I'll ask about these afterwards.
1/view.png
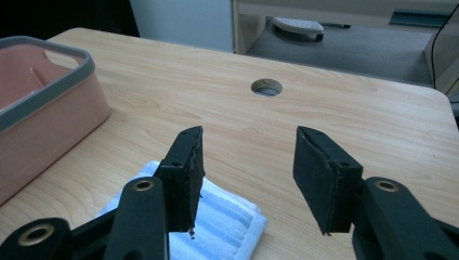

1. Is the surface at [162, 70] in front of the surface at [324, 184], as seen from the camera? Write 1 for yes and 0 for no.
0
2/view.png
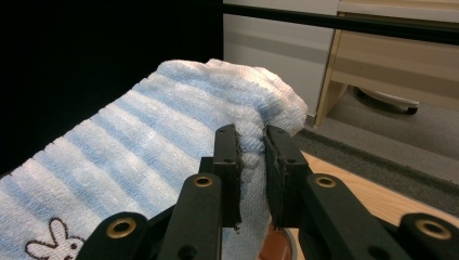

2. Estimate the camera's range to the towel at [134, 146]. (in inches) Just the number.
5.3
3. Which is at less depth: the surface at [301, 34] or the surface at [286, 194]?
surface at [286, 194]
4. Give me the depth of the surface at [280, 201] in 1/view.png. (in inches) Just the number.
9.3
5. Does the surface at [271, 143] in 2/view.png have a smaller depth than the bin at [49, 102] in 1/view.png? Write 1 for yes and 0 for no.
1
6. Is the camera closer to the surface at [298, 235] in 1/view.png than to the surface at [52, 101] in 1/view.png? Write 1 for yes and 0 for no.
1
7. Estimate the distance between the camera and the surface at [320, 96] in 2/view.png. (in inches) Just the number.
53.8
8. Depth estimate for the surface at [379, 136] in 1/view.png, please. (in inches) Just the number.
11.3
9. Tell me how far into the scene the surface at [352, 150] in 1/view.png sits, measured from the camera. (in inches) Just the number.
10.9
